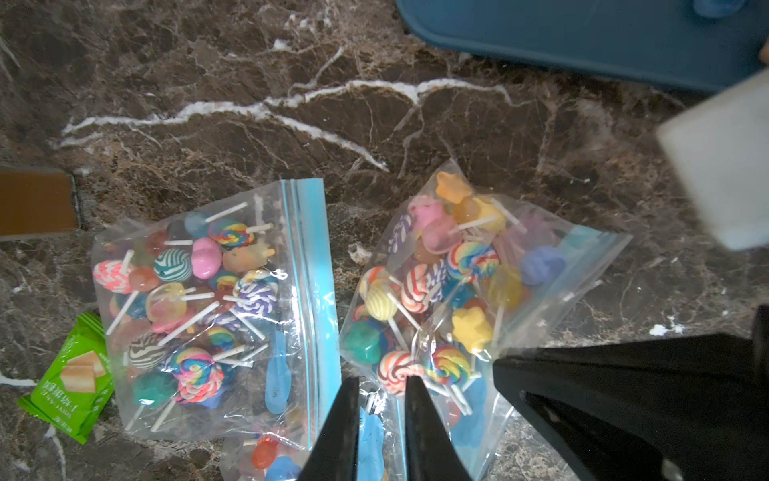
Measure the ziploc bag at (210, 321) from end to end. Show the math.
True size ≈ 13.1 cm
Opposite edges: (106, 333), (335, 308)
Apparent size = √((335 − 106)² + (333 − 308)²) = 230 px
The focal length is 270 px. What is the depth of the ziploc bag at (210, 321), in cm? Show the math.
Distance = focal length × true size / apparent size = 270 × 13.1 / 230 = 15.4 cm
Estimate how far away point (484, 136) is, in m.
0.17
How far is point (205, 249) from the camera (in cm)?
16.1
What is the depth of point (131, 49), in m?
0.18
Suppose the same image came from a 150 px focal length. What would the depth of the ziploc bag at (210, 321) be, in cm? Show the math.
Distance = focal length × true size / apparent size = 150 × 13.1 / 230 = 8.5 cm
